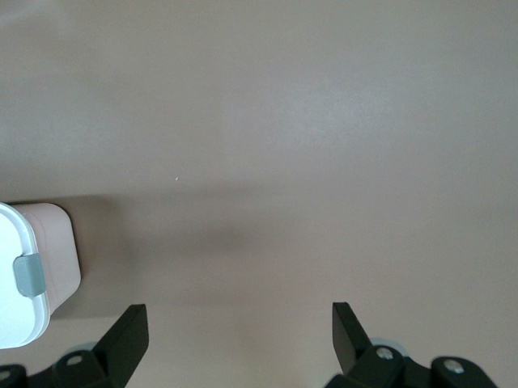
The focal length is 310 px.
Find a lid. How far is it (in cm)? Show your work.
Position in the image: (24, 307)
Endpoints: (24, 218), (24, 344)
Size in the image = 344 - 218 = 126 px
Actual size ≈ 20.7 cm
Depth = focal length × actual size / size in the image = 310 × 20.7 / 126 = 50.9 cm
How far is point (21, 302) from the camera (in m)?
0.487
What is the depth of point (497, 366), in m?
0.627
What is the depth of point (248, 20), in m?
0.544
